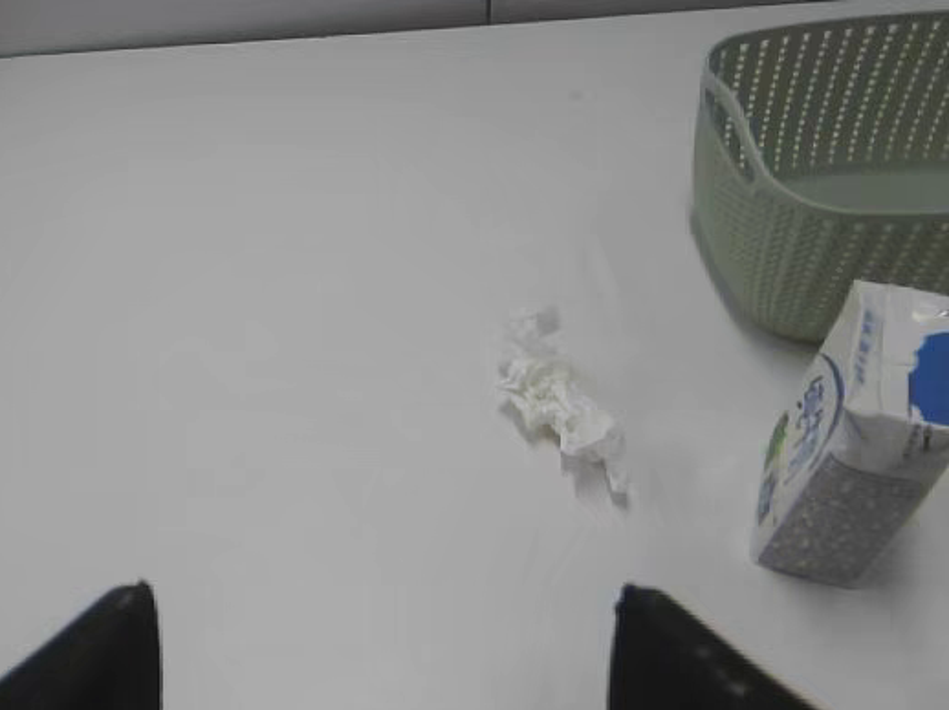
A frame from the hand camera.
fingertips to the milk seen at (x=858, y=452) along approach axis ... 17.9 centimetres
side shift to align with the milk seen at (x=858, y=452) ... 16.1 centimetres right
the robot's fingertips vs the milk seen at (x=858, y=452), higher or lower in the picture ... lower
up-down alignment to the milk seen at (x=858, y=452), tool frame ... 4.7 centimetres down
